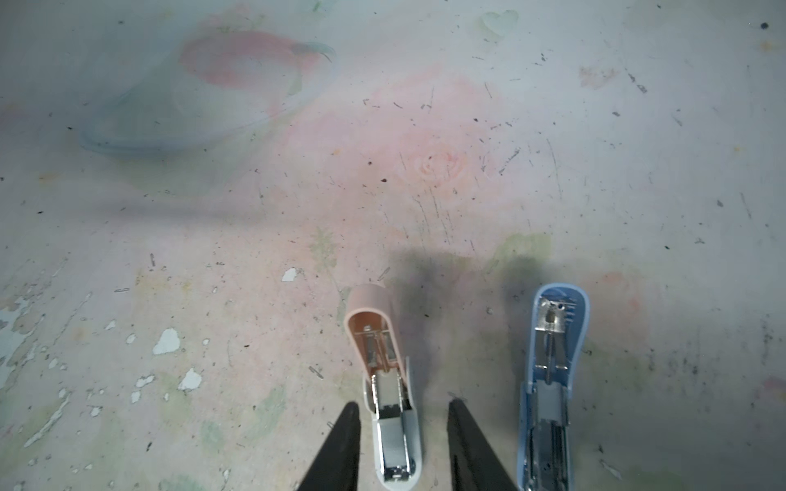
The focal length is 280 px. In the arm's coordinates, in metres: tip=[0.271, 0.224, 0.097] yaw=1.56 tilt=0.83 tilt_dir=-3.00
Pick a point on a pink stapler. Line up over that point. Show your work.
Pink stapler: at (375, 332)
Spot straight below the gripper: (418, 392)
Gap right in the image ≈ -0.015 m
Gap up in the image ≈ 0.029 m
Image right, in the arm's axes = (cos(yaw), sin(yaw)) = (cos(1.56), sin(1.56)) = (0.011, 1.000)
Image up, in the arm's axes = (-sin(yaw), cos(yaw)) = (-1.000, 0.011)
Move = gap right × image right + gap up × image up = -0.015 × (0.011, 1.000) + 0.029 × (-1.000, 0.011) = (-0.029, -0.015) m
New position = tip + move = (0.271, 0.224) + (-0.029, -0.015) = (0.242, 0.209) m
Length of the move = √((-0.029)² + (-0.015)²) = 0.033 m
Already lined up (within 0.02 m)? 0.033 ≥ 0.02, so no
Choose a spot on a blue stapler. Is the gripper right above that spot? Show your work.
Blue stapler: at (557, 332)
Spot straight below the gripper: (418, 392)
Gap right in the image ≈ 0.082 m
Gap up in the image ≈ 0.031 m
Image right, in the arm's axes = (cos(yaw), sin(yaw)) = (cos(1.56), sin(1.56)) = (0.011, 1.000)
Image up, in the arm's axes = (-sin(yaw), cos(yaw)) = (-1.000, 0.011)
Move = gap right × image right + gap up × image up = 0.082 × (0.011, 1.000) + 0.031 × (-1.000, 0.011) = (-0.030, 0.082) m
New position = tip + move = (0.271, 0.224) + (-0.030, 0.082) = (0.241, 0.306) m
Length of the move = √((-0.030)² + 0.082²) = 0.087 m
Lined up (within 0.02 m)? 0.087 ≥ 0.02, so no
